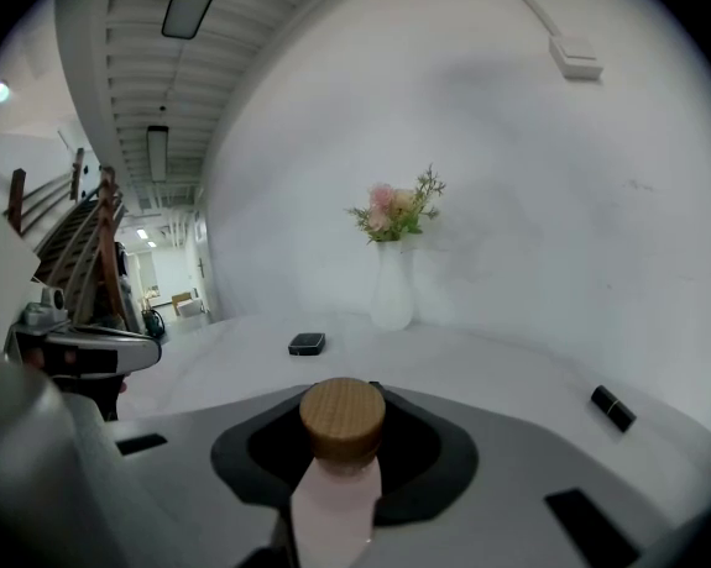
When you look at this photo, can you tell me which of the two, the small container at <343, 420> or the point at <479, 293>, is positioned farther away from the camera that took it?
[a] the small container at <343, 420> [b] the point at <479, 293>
b
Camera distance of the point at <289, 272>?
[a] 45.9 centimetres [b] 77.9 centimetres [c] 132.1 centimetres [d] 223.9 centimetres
b
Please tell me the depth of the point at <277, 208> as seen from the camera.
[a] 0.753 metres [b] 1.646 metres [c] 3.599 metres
a
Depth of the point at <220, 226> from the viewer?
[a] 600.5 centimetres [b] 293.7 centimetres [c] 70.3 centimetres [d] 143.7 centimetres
d
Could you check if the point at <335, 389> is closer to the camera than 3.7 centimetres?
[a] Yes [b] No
b
